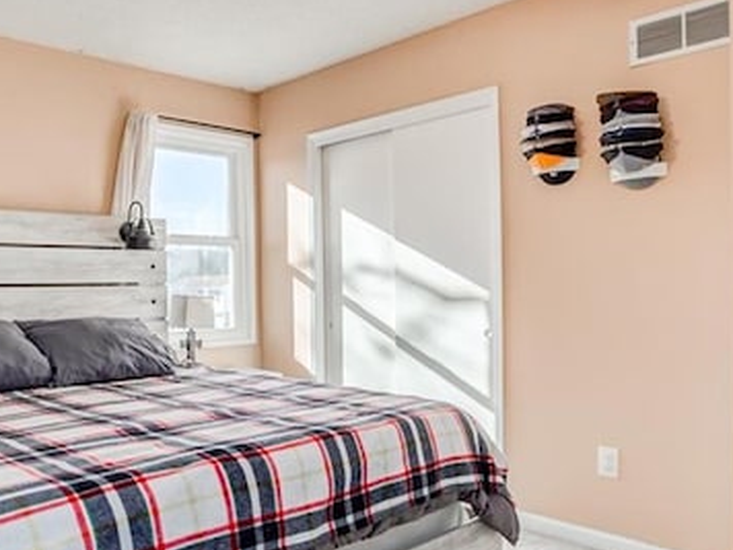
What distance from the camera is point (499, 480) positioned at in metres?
2.33

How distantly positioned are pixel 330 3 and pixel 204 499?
254cm

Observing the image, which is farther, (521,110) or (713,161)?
(521,110)

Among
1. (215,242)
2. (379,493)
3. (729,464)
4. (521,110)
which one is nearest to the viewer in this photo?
(379,493)

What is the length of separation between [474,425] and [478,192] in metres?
1.52

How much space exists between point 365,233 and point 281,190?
76cm

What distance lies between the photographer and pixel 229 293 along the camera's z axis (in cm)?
450

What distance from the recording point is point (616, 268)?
10.1ft

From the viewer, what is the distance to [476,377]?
356 centimetres

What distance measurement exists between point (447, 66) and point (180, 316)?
6.54 ft

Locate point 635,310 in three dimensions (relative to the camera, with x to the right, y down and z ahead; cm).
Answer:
(110, 15, 303)

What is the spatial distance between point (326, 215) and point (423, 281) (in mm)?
882

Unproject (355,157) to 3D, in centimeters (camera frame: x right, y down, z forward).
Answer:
(-9, -71, 415)

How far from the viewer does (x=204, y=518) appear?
1480 mm

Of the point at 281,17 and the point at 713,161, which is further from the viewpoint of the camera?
the point at 281,17

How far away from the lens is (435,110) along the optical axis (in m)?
3.69

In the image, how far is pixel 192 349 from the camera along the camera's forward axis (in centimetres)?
372

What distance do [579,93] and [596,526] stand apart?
1.90 m

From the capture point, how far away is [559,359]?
3.25m

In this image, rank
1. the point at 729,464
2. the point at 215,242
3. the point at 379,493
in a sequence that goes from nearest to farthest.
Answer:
1. the point at 379,493
2. the point at 729,464
3. the point at 215,242

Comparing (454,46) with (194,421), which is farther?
(454,46)

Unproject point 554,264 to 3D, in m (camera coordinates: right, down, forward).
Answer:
(0.84, -0.04, 3.26)

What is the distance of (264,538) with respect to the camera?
1597 millimetres
